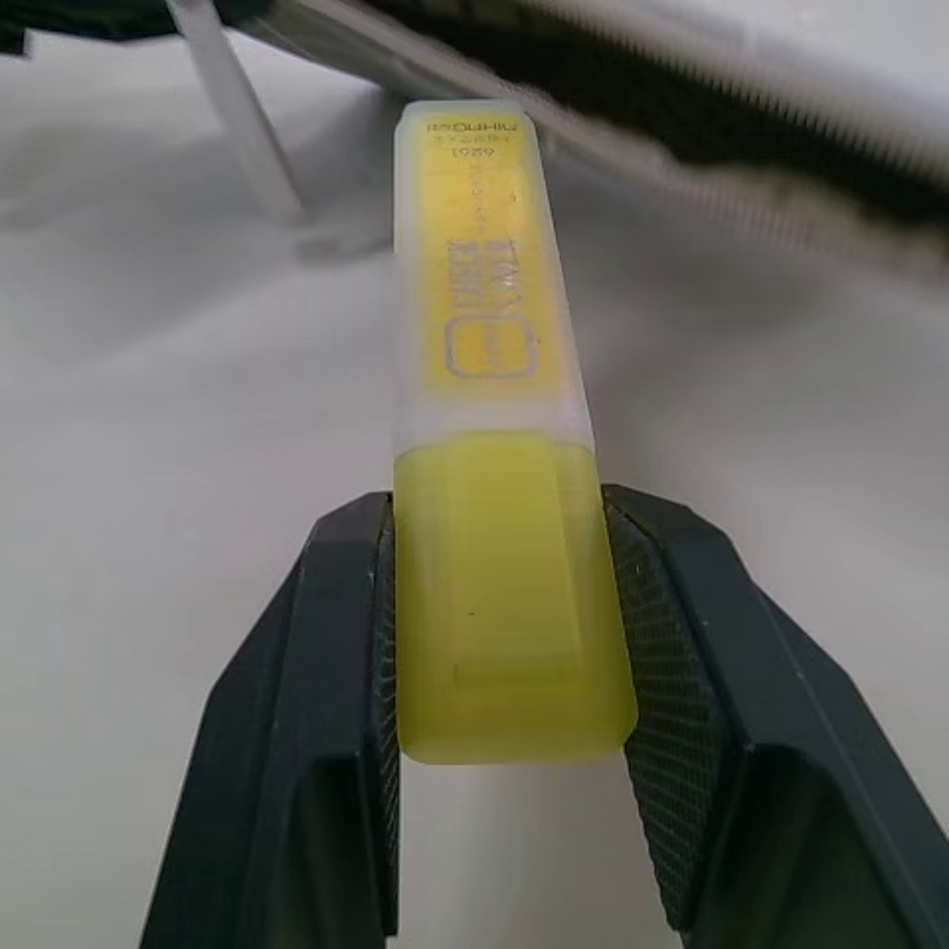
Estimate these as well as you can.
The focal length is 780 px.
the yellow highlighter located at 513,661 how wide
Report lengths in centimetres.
2.3
